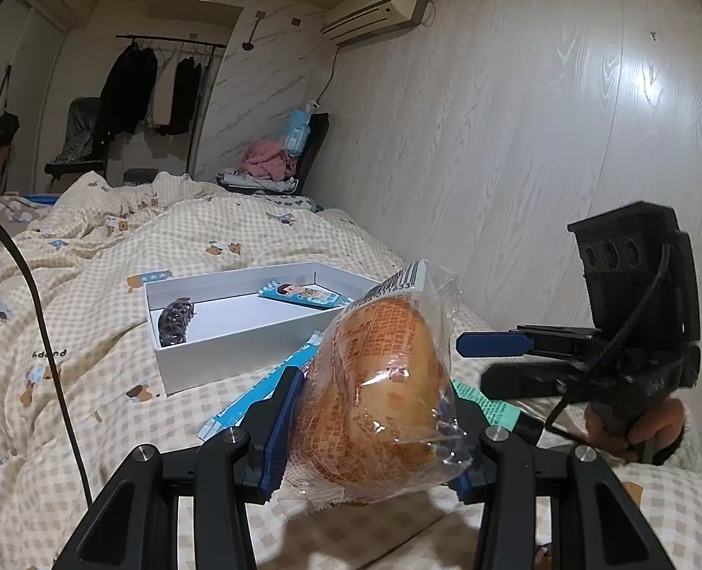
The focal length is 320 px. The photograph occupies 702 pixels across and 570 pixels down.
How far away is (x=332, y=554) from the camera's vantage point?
99 mm

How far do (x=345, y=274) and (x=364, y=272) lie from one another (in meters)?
0.16

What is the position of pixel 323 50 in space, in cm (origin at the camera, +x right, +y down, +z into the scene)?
(-20.5, -162.8, 173.2)

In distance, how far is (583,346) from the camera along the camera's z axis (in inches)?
6.65

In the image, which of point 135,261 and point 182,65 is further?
point 182,65

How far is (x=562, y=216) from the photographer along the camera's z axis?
0.65 m

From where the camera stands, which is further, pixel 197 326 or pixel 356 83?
pixel 356 83

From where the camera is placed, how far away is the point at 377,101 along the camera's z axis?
127.9cm

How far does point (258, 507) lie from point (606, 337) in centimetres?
24.4

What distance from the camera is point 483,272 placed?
86.1 centimetres

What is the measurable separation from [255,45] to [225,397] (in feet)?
7.55

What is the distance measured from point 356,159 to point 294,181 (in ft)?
1.41

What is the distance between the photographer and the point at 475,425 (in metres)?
0.08

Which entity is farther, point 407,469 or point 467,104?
point 467,104

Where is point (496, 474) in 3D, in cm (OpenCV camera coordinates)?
(3.5, 4.6, 5.9)

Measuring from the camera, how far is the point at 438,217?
39.56 inches

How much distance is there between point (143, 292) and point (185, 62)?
7.254ft

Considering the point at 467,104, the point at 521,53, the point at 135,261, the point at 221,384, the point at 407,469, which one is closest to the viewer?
the point at 407,469

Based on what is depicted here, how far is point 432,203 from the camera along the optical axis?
1.03 meters

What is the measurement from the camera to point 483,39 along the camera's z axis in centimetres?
77.7

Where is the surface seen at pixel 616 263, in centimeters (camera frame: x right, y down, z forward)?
(16.8, -1.6, 14.7)

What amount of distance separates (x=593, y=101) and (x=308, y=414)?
92.5 cm

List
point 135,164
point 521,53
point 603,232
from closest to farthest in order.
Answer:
1. point 603,232
2. point 521,53
3. point 135,164
